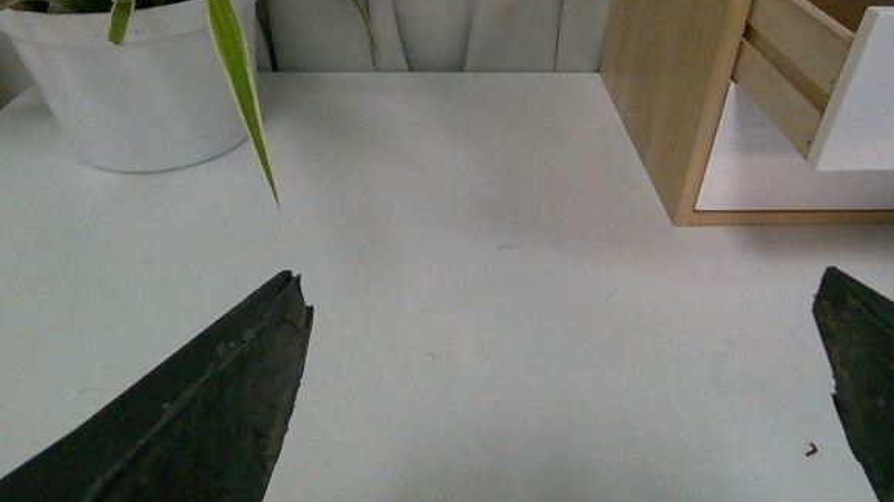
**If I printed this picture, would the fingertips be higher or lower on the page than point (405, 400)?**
higher

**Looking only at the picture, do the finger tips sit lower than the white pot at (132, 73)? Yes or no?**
yes

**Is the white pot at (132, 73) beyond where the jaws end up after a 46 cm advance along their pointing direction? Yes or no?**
no

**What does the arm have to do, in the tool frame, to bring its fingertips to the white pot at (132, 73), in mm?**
left 252, down 79 and forward 310

